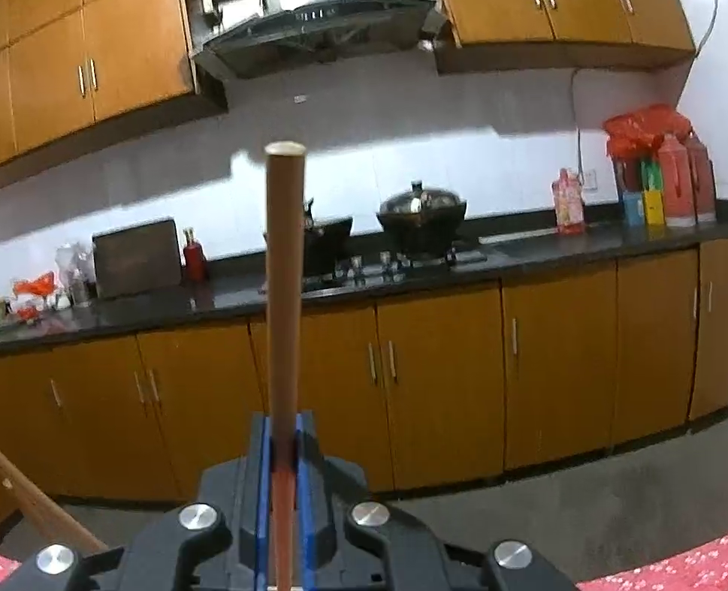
Locate the dark counter with one point.
x=435, y=275

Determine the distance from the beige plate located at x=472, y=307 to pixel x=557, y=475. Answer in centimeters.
The camera can't see the beige plate from here.

how far away is pixel x=623, y=57 from the camera in this shot
Answer in centimeters.
Its depth is about 154 centimetres.

How far from the camera would you say pixel x=169, y=405 is? Answer in centimeters.
About 139 centimetres from the camera.

